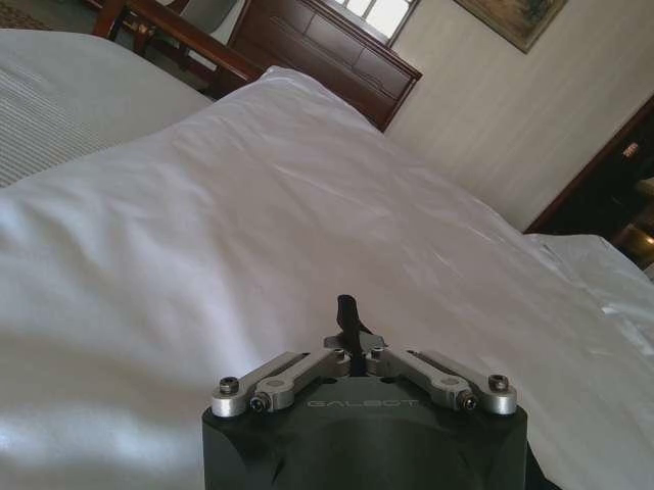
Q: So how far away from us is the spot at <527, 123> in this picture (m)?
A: 3.018
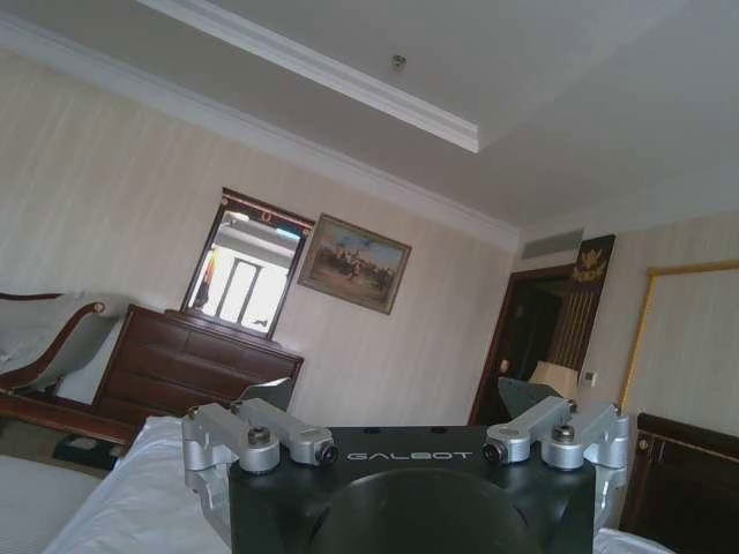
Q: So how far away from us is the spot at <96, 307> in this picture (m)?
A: 2.516
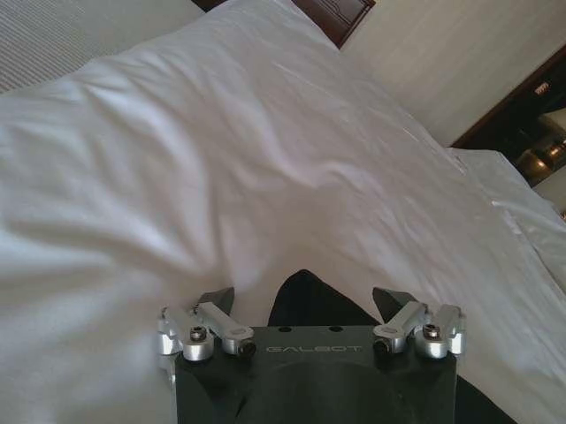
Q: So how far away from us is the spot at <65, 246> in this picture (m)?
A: 0.159
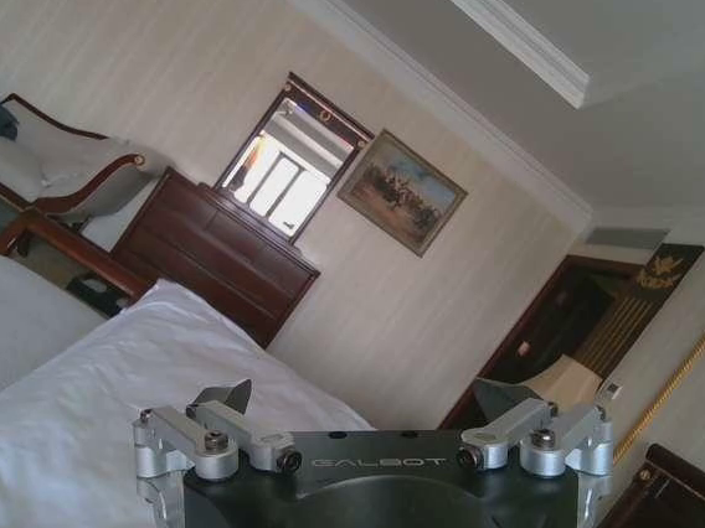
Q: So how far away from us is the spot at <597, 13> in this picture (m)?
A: 2.252
